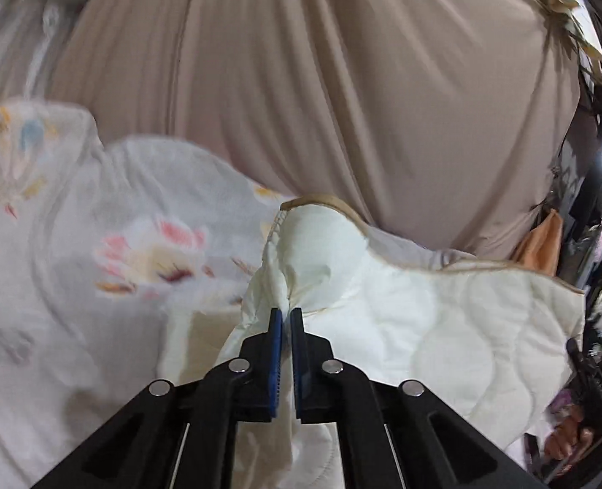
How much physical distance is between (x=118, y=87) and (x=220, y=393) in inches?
27.29

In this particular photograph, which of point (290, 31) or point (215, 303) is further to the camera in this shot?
point (290, 31)

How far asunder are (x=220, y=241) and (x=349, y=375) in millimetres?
410

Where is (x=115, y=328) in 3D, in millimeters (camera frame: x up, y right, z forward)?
(-97, -213, 234)

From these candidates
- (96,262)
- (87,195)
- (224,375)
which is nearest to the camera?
(224,375)

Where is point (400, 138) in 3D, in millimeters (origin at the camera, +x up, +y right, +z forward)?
(266, 251, 584)

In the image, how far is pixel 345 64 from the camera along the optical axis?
0.464m

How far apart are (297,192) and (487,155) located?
598mm

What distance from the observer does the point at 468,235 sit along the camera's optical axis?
792mm

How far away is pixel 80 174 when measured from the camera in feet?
1.201

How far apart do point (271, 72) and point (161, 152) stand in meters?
0.295

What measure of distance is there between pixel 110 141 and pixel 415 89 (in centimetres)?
77.6

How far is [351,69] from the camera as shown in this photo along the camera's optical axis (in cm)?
47.2

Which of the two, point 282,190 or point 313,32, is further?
point 282,190

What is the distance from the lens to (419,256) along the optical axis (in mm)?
753

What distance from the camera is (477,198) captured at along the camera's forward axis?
2.330ft

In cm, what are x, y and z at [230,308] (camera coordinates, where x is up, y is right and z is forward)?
(-8.6, -9.4, 33.5)

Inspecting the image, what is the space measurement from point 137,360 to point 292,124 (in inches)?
21.48

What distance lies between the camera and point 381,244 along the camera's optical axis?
0.692m

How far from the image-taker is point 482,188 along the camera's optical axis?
684mm

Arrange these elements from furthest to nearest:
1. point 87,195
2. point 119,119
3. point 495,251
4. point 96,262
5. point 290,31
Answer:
point 495,251
point 119,119
point 290,31
point 87,195
point 96,262

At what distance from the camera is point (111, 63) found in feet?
1.228

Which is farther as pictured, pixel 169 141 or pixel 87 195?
pixel 169 141
